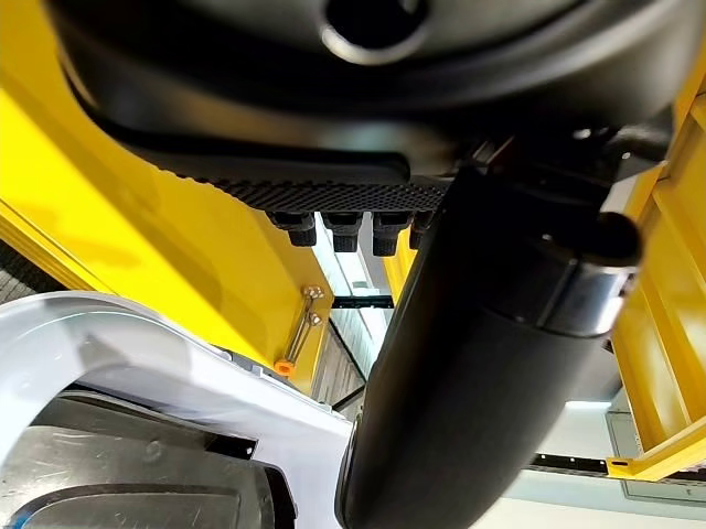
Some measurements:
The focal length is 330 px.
Seen from the camera, the spot at (644, 234) lies at a depth of 23 in.
The estimated depth of the spot at (365, 450) from the camera is 3 in.
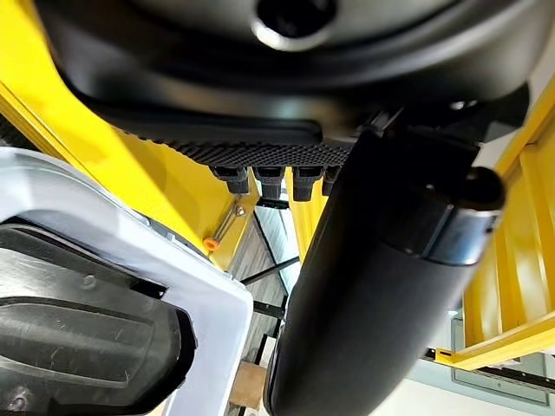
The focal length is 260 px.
Seen from the camera, the spot at (143, 397) lies at a depth of 10 in.
The estimated depth of the spot at (98, 391) from the camera is 9 in.
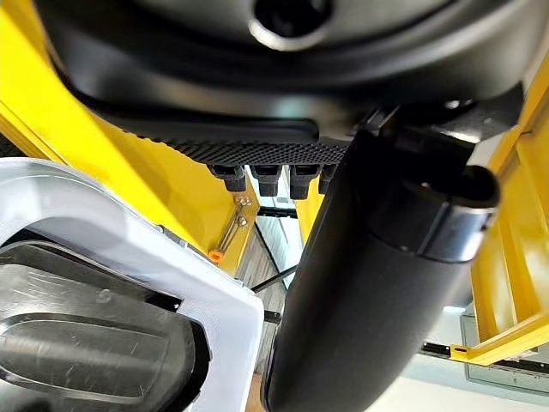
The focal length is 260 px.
Seen from the camera, the spot at (337, 208) lies at a depth of 3 in.
The estimated depth of the spot at (25, 177) from the camera is 5 in.
